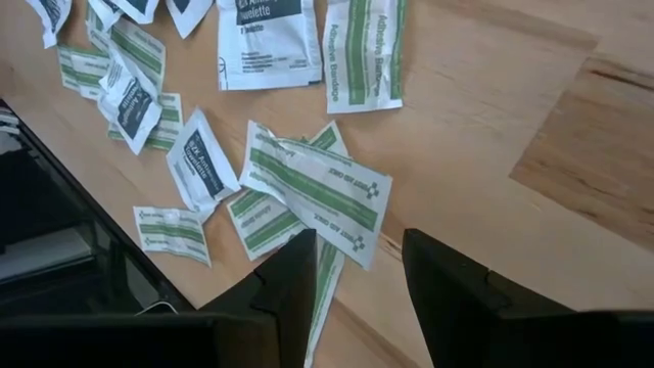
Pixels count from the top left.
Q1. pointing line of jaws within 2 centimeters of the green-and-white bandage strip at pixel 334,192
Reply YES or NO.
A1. YES

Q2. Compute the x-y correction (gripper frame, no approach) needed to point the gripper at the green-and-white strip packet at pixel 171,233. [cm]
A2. 12.0 centimeters to the left and 5.5 centimeters down

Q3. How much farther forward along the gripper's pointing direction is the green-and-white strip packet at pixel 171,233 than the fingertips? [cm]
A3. 10.1 centimeters

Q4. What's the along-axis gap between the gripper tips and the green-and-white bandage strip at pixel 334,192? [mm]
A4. 33 millimeters

